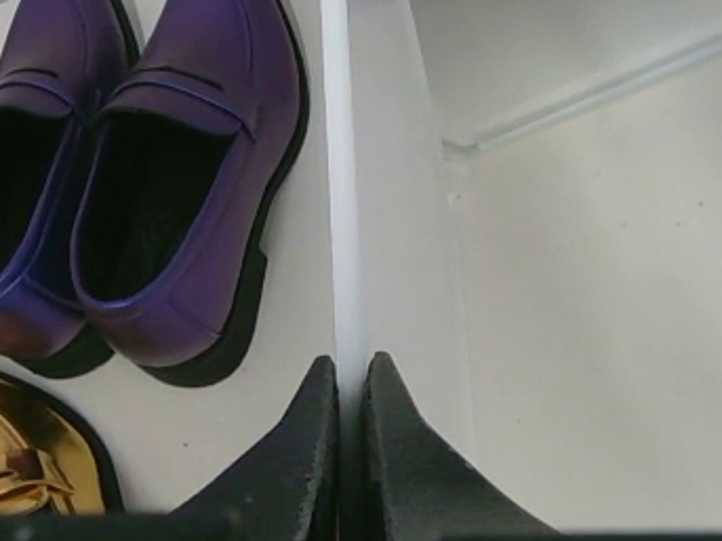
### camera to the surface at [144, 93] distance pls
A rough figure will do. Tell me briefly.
About 45 cm.

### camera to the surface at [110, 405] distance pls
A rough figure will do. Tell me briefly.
About 49 cm.

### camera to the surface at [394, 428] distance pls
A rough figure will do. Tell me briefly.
About 11 cm.

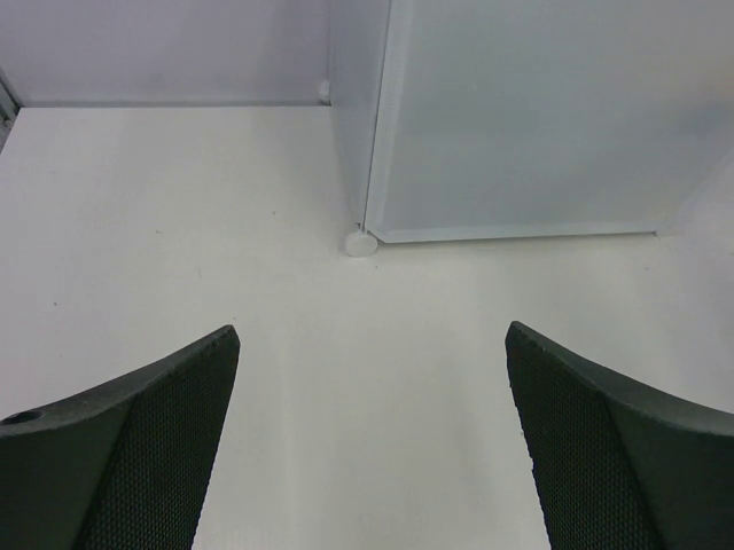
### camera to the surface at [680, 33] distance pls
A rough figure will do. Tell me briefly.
About 35 cm.

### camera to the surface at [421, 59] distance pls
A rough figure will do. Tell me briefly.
About 33 cm.

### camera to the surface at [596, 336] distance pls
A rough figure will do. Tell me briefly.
About 48 cm.

